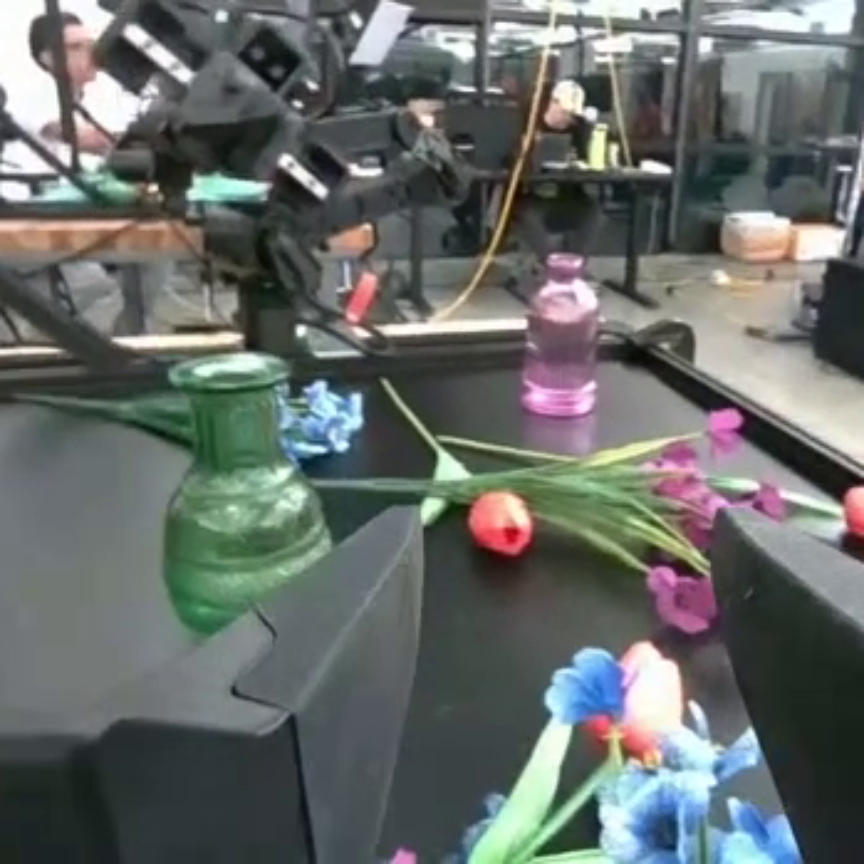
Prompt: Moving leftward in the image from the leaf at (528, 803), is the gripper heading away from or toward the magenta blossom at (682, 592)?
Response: away from

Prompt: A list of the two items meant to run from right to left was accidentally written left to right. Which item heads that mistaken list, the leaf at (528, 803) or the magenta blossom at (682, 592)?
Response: the leaf

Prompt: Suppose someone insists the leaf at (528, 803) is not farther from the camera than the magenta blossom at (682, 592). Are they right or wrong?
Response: right

